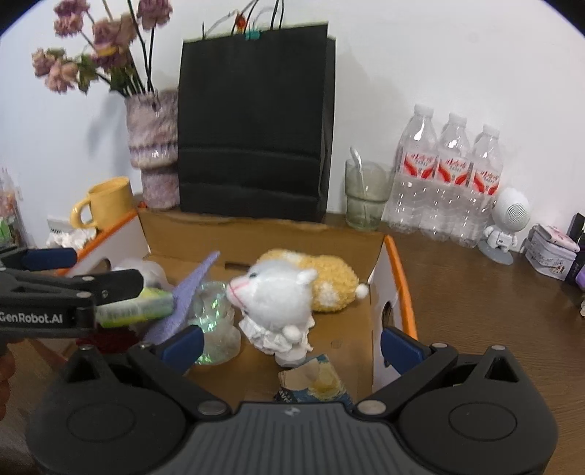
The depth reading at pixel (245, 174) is 414 millimetres.
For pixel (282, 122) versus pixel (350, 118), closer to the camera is pixel (282, 122).
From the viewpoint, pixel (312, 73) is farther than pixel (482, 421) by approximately 258 millimetres.
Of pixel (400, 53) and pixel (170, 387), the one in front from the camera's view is pixel (170, 387).
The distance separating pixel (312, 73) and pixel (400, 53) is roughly 188 millimetres.
